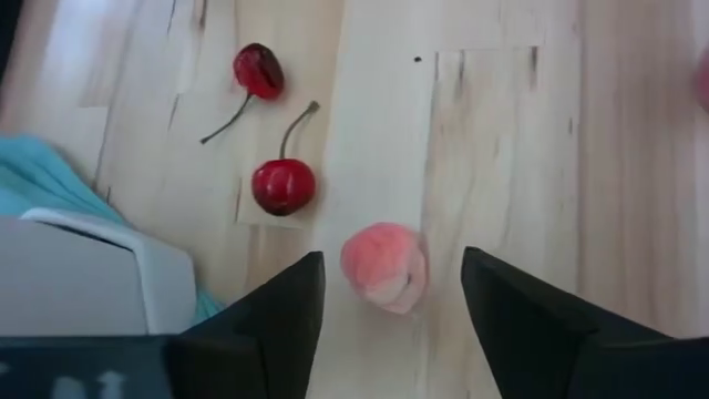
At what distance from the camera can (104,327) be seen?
0.112 meters

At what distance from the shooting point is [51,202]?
0.174m

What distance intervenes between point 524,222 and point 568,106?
4.6 cm

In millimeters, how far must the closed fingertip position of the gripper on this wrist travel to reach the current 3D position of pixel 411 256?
15

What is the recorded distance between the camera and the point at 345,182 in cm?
15.0

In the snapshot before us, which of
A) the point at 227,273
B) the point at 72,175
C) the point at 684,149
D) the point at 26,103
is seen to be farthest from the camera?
the point at 26,103

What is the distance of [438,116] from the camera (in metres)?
0.143

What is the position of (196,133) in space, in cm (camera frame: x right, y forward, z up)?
(-8.0, 17.7, 3.4)

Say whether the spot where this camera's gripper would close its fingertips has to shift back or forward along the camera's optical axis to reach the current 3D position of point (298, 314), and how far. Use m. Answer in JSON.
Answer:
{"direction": "back", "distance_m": 0.032}

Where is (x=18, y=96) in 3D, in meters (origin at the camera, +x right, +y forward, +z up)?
(-0.211, 0.220, 0.066)

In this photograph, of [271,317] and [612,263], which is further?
[612,263]

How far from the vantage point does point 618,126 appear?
12.4 centimetres

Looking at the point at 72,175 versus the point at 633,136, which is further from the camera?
the point at 72,175

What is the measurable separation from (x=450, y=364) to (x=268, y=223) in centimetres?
9.1

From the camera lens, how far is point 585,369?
5.6cm

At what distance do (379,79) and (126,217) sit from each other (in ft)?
0.467

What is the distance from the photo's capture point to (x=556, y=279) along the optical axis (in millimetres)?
122

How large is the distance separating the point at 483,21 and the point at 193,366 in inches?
6.14

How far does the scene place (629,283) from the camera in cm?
11.6

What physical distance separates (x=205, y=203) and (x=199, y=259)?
0.086 ft

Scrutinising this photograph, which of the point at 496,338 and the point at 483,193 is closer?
the point at 496,338

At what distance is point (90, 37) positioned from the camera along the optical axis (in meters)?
0.212

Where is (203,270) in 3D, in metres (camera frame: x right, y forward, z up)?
(-0.070, 0.161, -0.031)

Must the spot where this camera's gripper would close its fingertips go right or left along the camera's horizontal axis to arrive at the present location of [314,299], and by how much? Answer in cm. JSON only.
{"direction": "left", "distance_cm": 2.1}

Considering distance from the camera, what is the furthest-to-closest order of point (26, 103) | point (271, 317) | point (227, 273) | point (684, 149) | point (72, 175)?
1. point (26, 103)
2. point (72, 175)
3. point (227, 273)
4. point (684, 149)
5. point (271, 317)

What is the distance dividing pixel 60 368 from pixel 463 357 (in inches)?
4.65

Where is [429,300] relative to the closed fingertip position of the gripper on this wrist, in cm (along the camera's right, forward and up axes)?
(1.6, 2.3, -1.7)
